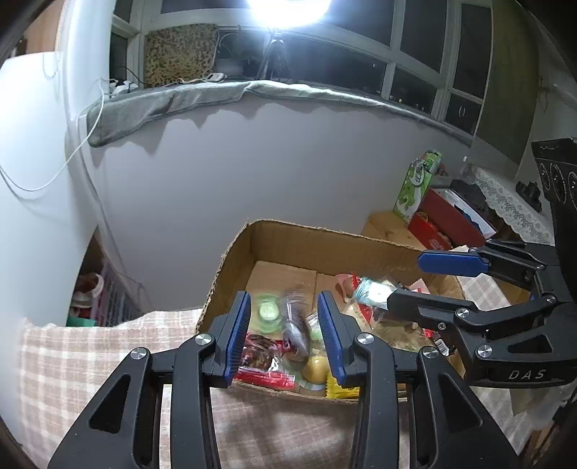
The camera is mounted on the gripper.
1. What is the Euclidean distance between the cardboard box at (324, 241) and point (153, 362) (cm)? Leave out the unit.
21.5
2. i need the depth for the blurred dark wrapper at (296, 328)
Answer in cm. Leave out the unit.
19.7
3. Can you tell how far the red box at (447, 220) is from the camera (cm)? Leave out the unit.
64.5
